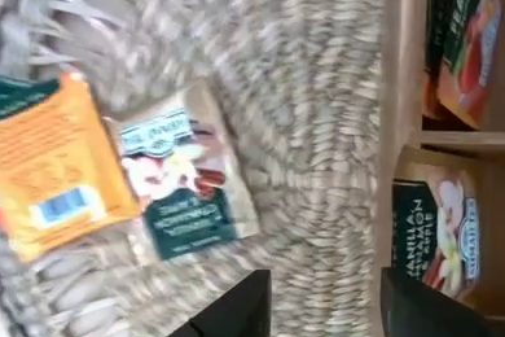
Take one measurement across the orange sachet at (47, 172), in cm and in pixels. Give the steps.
Real size ≈ 7.3 cm
Endpoints: (16, 99), (75, 237)
Size in the image = √((75 − 16)² + (237 − 99)²) = 150 px
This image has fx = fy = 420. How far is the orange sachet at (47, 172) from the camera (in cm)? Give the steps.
Depth = focal length × real size ÷ size in the image = 420 × 7.3 ÷ 150 = 20.4 cm
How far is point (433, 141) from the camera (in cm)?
14.0
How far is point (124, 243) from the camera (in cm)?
21.1
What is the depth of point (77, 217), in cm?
20.1
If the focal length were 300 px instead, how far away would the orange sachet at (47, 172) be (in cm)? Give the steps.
Depth = focal length × real size ÷ size in the image = 300 × 7.3 ÷ 150 = 14.6 cm
